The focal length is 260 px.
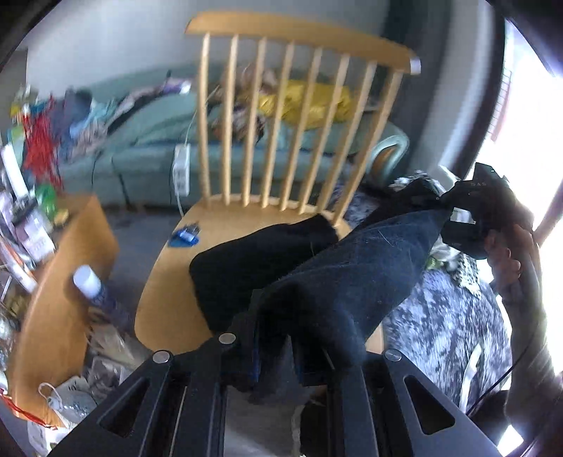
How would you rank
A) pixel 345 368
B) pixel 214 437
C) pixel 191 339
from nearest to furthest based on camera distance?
1. pixel 214 437
2. pixel 345 368
3. pixel 191 339

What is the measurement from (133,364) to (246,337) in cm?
59.9

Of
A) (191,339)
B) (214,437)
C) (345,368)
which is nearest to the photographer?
(214,437)

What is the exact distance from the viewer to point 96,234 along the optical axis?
58.7 cm

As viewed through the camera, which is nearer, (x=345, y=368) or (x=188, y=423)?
(x=188, y=423)

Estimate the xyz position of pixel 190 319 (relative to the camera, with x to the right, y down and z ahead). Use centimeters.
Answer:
(-13.1, 11.4, 33.0)

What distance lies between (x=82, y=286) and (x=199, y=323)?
1.153 feet

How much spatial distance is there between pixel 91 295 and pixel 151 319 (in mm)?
285

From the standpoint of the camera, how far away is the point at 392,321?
1.484ft

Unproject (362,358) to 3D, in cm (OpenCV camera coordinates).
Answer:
(2.5, 3.7, 6.8)

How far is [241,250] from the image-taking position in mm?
378

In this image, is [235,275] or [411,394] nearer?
[411,394]

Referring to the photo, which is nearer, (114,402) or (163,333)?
(114,402)

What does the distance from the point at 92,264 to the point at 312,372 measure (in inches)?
28.85

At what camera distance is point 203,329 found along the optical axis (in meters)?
0.320

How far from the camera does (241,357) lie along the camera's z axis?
7.3 centimetres

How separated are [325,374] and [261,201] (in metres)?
0.487

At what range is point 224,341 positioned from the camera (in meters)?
0.077

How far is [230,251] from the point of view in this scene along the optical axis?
0.377 m

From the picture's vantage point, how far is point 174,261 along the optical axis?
39.9 centimetres

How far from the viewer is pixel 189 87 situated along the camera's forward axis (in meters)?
0.863

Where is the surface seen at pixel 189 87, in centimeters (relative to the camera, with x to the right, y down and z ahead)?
(-39.5, -66.1, 86.6)

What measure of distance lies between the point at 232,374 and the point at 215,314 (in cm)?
26.8
